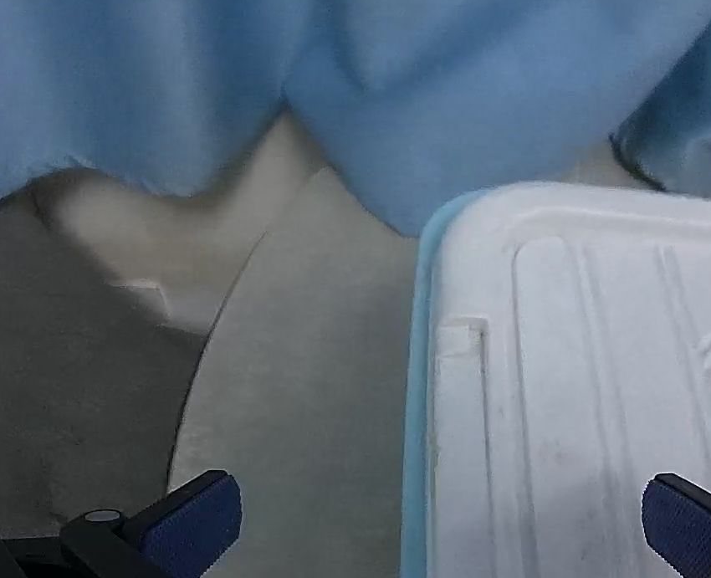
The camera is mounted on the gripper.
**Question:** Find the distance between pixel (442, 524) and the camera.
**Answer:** Approx. 0.165 m

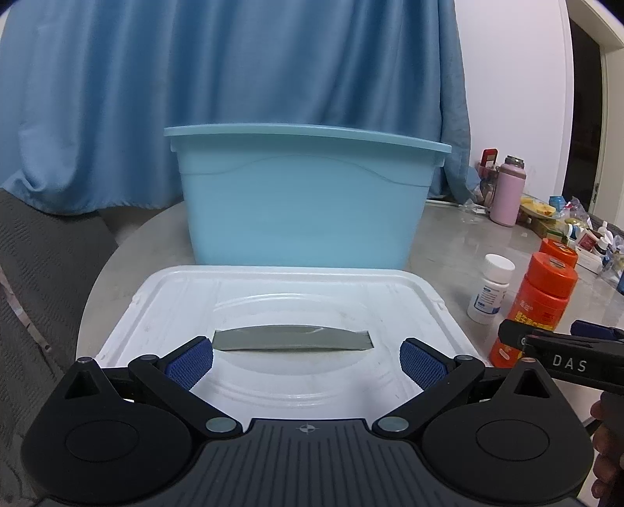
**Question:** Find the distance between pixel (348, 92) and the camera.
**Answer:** Approx. 0.672 m

